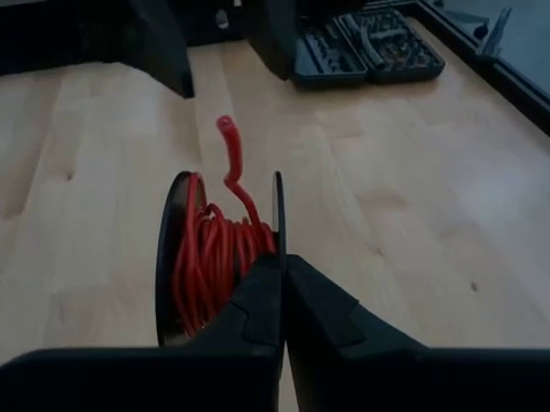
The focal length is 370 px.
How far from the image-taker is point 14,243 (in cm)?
30.2

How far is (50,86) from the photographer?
1.530ft

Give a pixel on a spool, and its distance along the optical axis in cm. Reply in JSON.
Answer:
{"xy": [171, 255], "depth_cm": 10.9}

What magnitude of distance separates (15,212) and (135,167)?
0.117 meters

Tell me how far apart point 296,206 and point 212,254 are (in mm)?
222

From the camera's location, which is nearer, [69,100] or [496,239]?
[496,239]

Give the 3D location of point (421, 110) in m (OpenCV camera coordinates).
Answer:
(0.159, -0.105, 0.420)

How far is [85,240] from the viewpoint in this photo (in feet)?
0.999

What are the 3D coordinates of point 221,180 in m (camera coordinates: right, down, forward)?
(-0.051, -0.024, 0.351)

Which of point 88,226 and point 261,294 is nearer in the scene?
point 261,294

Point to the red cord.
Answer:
(220, 258)

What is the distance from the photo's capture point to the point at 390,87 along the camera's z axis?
0.452 m

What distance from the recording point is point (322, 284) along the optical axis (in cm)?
8.5

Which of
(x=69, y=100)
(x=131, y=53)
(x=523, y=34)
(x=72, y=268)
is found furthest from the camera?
(x=523, y=34)

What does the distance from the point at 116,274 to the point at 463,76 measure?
44.9cm

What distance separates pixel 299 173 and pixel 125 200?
165 mm

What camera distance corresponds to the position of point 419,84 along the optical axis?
454 mm

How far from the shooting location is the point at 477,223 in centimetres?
31.8

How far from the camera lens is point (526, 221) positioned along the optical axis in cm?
32.0
